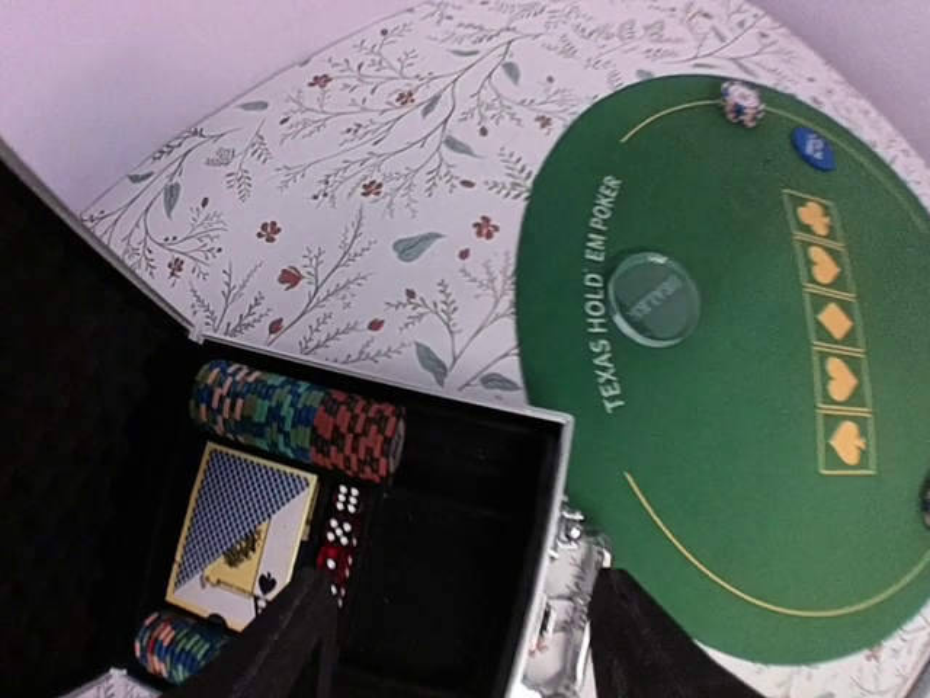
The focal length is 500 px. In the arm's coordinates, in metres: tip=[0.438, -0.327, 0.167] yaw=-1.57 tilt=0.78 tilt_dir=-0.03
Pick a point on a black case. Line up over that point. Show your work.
Black case: pixel (102, 450)
Where the gripper would land: (454, 543)
Offset right in the image ≈ -0.165 m
Offset up in the image ≈ 0.032 m
Image right, in the arm's axes = (cos(yaw), sin(yaw)) = (cos(-1.57), sin(-1.57)) = (0.001, -1.000)
Image up, in the arm's axes = (-sin(yaw), cos(yaw)) = (1.000, 0.001)
Move = offset right · image right + offset up · image up = -0.165 · (0.001, -1.000) + 0.032 · (1.000, 0.001) = (0.032, 0.165) m
Goal = tip + move = (0.438, -0.327) + (0.032, 0.165) = (0.470, -0.162) m
Distance to move = √(0.032² + 0.165²) = 0.168 m
Lined up already (within 0.02 m)? 0.168 ≥ 0.02, so no
